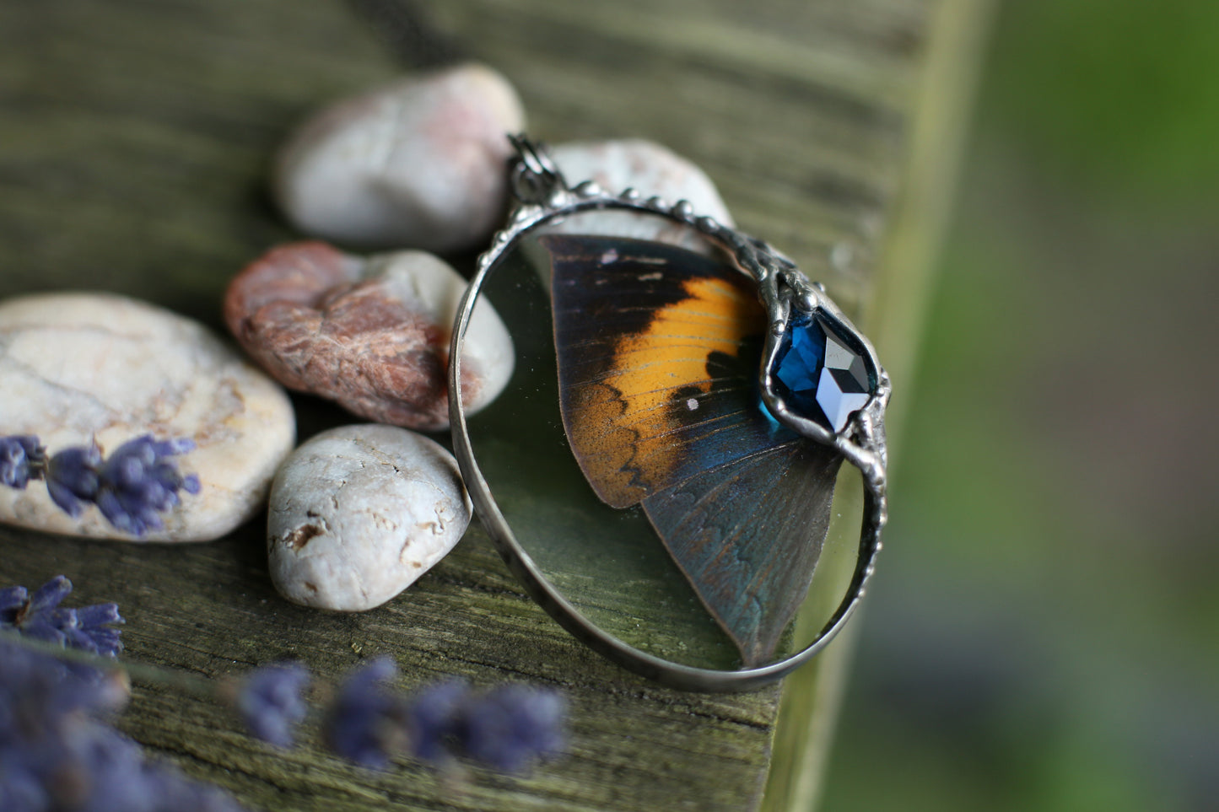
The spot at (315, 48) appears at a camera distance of 178 mm.
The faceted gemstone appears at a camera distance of 114 mm.
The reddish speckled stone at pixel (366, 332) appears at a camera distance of 121 mm.
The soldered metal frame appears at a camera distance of 118 mm.
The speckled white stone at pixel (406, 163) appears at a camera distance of 144 mm.
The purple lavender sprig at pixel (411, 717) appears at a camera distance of 87 mm.
